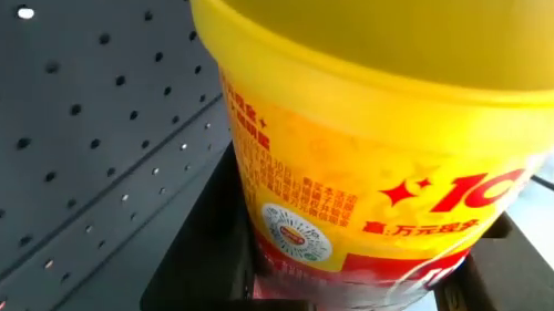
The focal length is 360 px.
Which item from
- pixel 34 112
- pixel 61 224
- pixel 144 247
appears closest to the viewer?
pixel 34 112

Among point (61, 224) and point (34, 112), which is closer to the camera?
point (34, 112)

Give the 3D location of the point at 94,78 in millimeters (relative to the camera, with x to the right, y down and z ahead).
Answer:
(-81, -35, 167)

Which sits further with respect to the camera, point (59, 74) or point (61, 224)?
point (61, 224)

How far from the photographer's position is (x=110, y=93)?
0.587 feet

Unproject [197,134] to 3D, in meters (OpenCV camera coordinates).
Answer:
(-0.055, -0.015, 0.262)

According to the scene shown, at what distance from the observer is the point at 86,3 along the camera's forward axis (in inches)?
5.74

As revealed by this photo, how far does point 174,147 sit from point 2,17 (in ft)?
0.426

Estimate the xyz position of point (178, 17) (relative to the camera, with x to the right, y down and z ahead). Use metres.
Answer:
(-0.050, -0.072, 0.190)

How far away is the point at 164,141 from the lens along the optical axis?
0.234 m

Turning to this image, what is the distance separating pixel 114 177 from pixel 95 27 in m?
0.089

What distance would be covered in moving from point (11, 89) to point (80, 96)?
0.029 meters

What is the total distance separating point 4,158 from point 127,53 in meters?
0.067

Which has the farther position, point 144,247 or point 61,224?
point 144,247

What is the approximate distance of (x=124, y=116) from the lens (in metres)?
0.195

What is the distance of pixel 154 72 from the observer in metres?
0.196

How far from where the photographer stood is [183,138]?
0.818 feet

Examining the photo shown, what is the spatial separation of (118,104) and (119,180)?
0.052m

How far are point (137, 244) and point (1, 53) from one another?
0.503 ft

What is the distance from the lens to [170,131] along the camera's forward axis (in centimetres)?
23.3

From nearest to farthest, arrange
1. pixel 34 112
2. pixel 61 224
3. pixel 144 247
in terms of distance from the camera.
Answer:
pixel 34 112, pixel 61 224, pixel 144 247

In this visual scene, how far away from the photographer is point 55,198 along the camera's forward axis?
0.184 m

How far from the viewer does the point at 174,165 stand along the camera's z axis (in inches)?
10.07
